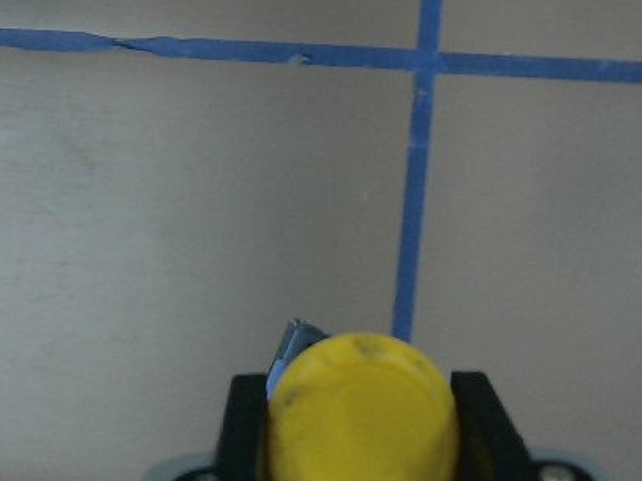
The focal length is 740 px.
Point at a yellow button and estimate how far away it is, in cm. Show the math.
Location: (361, 410)
Edge pixels: (271, 433), (457, 433)
Span in pixels = 457 − 271 = 186 px
Actual span ≈ 3.6 cm
Depth = focal length × actual span ÷ span in pixels = 740 × 3.6 ÷ 186 = 14.3 cm
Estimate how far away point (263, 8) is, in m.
0.349
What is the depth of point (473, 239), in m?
0.355
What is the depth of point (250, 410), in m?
0.140
